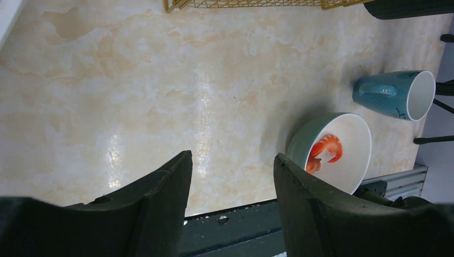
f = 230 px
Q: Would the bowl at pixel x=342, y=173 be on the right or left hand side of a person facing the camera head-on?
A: left
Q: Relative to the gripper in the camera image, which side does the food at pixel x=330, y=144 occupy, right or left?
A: right
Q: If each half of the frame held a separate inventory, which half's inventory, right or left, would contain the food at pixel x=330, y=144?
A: right
